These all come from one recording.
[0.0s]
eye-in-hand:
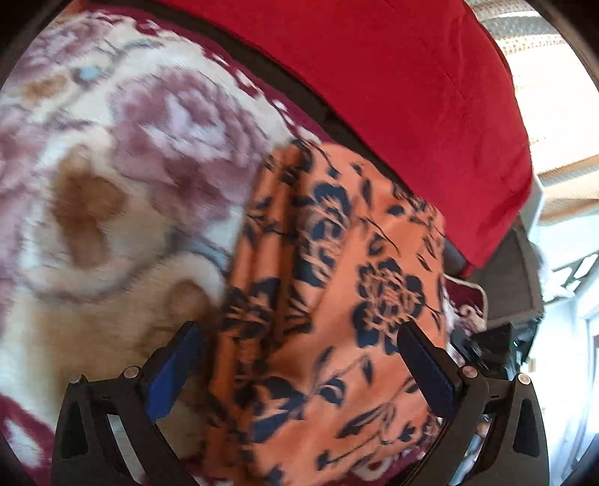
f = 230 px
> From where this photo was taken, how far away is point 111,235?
3.5 in
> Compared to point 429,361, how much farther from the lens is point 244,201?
3.6 in
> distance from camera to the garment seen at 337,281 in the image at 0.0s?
5.0 in
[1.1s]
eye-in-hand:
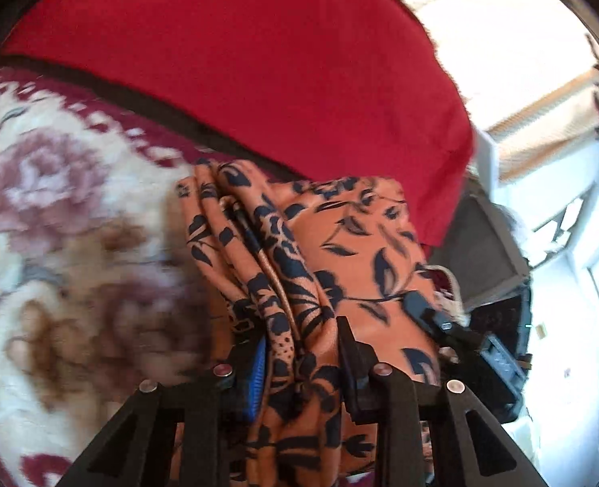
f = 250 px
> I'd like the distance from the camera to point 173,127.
12.2 in
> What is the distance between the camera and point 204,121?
12.7 in
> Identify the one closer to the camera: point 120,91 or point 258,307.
point 258,307
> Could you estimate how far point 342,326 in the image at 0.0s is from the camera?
4.8 in
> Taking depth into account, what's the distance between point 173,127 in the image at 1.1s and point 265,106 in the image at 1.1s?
5.8 in
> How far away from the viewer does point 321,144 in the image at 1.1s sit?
16.6 in
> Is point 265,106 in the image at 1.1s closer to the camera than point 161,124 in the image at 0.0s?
nope
